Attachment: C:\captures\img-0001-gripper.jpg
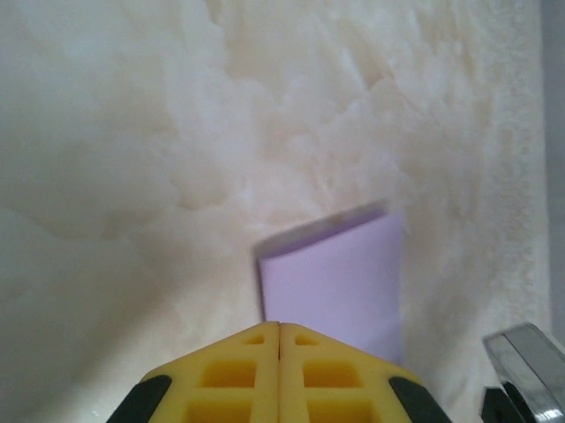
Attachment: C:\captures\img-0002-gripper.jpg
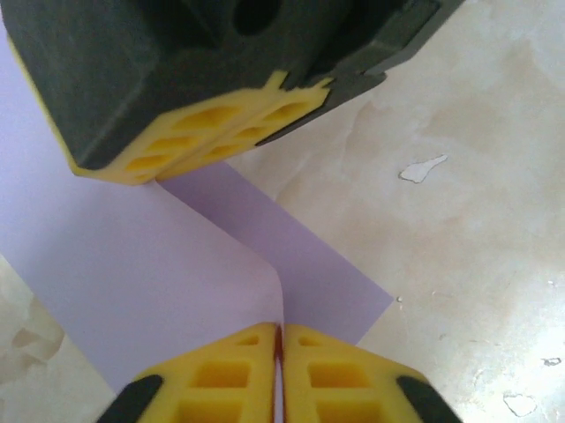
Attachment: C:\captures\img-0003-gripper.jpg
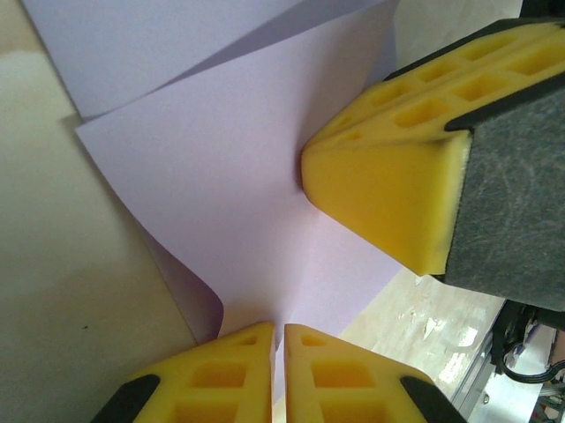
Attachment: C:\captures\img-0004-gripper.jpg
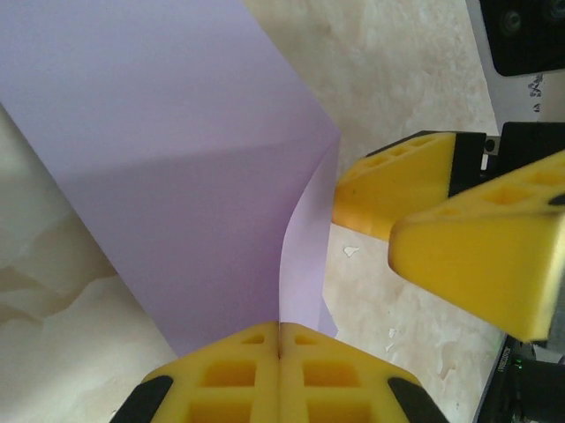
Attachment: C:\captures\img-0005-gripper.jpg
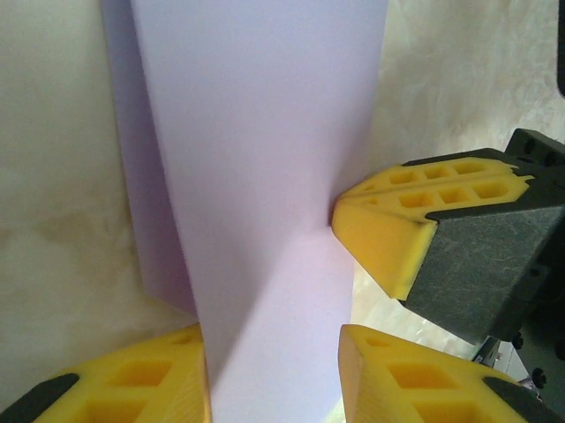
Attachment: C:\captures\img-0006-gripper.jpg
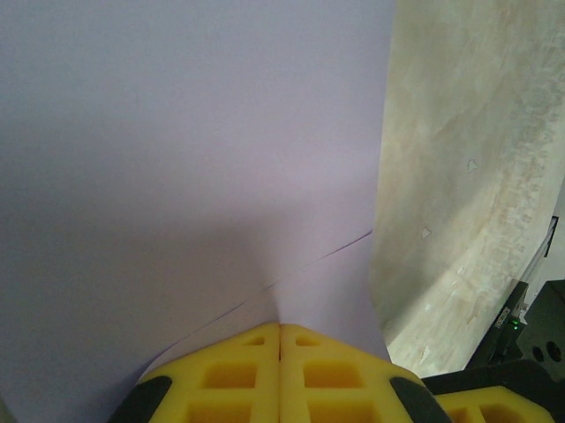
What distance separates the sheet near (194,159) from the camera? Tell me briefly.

Relative to the camera, the sheet near (194,159) sits at a depth of 6.3 centimeters.

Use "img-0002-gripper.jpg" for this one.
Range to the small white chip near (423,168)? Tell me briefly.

The range from the camera to the small white chip near (423,168) is 11.9 centimeters.

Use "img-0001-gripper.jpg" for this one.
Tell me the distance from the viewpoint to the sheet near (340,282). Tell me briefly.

The sheet near (340,282) sits 16.3 centimeters from the camera.

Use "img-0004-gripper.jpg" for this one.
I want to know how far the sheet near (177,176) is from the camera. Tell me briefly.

The distance from the camera to the sheet near (177,176) is 13.2 centimeters.

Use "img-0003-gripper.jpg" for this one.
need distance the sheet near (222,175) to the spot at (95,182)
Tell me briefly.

The sheet near (222,175) and the spot at (95,182) are 2.6 centimeters apart.

